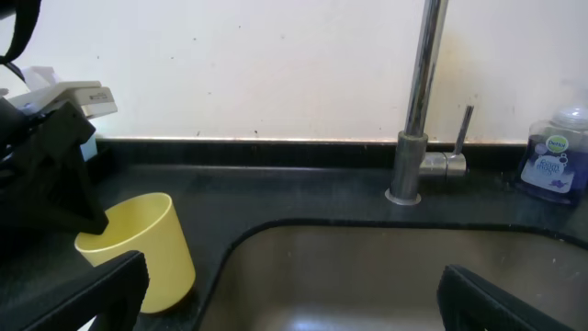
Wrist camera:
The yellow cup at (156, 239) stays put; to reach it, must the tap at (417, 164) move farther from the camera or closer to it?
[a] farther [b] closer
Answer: [b] closer
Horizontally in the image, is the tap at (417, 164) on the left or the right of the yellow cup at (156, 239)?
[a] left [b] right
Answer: [b] right
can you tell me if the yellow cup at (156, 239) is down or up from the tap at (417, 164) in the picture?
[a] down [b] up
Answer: [a] down
